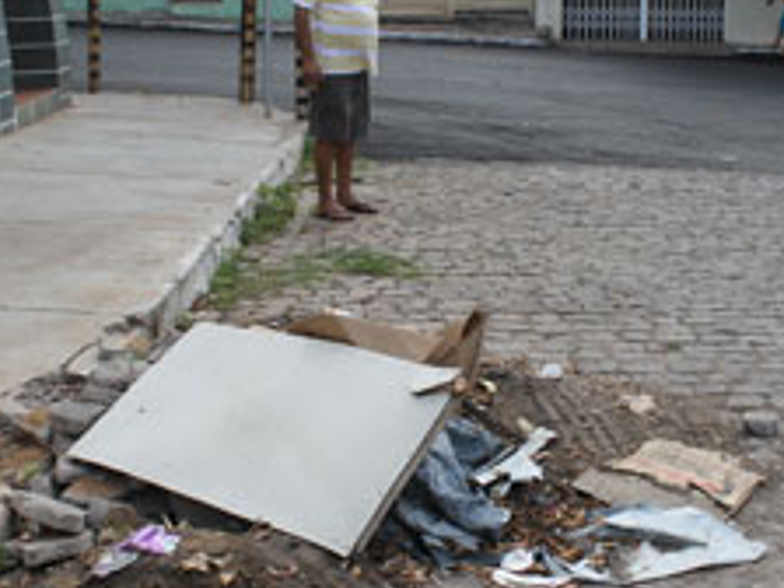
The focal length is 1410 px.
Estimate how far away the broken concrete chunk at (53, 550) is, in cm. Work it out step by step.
Edges: (15, 557), (93, 542)
Real span ≈ 20.7 cm
Apparent span = sqrt((93 - 15)^2 + (557 - 542)^2) = 79 px
Depth = focal length * real span / apparent span = 1410 * 20.7 / 79 = 369.5 cm
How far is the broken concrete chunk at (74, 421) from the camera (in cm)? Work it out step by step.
Edges: (50, 411), (100, 417)
Real span ≈ 15.3 cm
Apparent span = sqrt((100 - 50)^2 + (417 - 411)^2) = 50 px
Depth = focal length * real span / apparent span = 1410 * 15.3 / 50 = 431.5 cm
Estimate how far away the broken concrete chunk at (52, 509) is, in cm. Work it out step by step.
Edges: (8, 500), (87, 526)
Real span ≈ 22.4 cm
Apparent span = sqrt((87 - 8)^2 + (526 - 500)^2) = 83 px
Depth = focal length * real span / apparent span = 1410 * 22.4 / 83 = 380.5 cm
